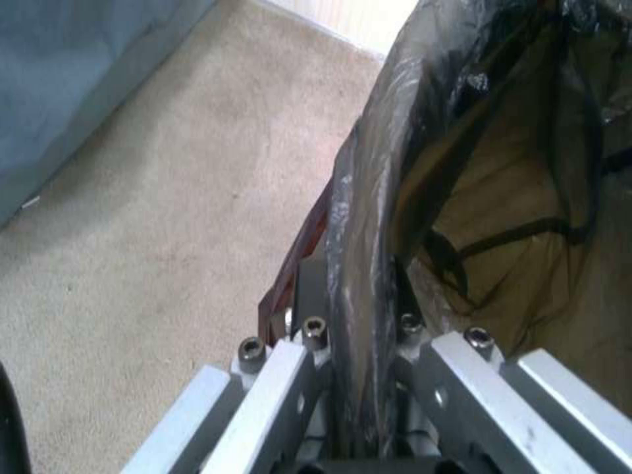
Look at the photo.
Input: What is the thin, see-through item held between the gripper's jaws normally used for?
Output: It is normally used to hold rubbish, often as a liner in a bin.
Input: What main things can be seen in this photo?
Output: gripper, dark plastic bag, carpet, blue-grey fabric
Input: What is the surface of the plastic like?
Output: shiny and wrinkled
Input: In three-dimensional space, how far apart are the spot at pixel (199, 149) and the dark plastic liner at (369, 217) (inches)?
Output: Looks like 20.3 inches.
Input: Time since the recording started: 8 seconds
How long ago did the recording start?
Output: The recording started 8 seconds ago.
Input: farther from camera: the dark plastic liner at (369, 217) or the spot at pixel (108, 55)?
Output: The spot at pixel (108, 55) is the more distant one.
